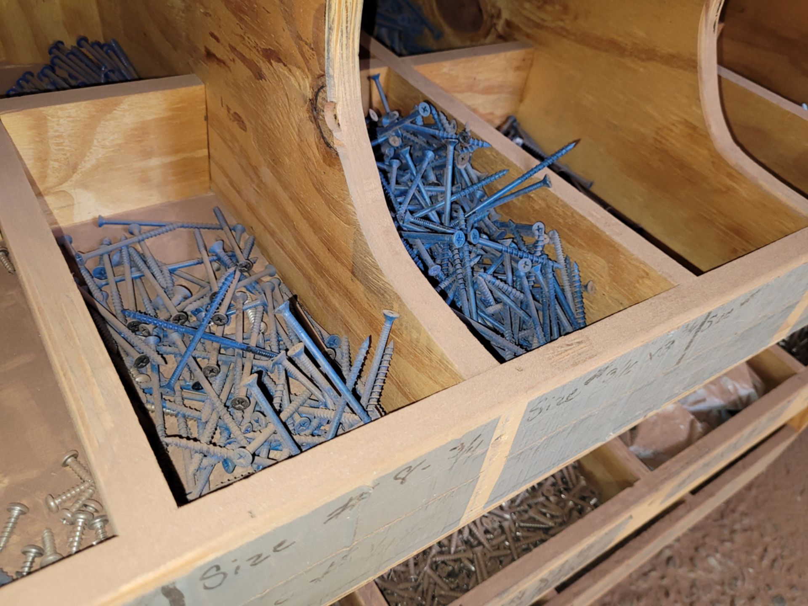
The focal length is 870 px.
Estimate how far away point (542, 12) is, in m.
0.631
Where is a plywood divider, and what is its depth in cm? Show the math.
Location: (530, 162)
Edges: (363, 39), (687, 279)
Apparent span = sqrt((687 - 363)^2 + (279 - 39)^2) = 403 px
True span ≈ 23.0 cm
Depth = focal length * true span / apparent span = 870 * 23.0 / 403 = 49.7 cm
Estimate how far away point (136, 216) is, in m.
0.534
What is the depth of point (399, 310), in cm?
41.1
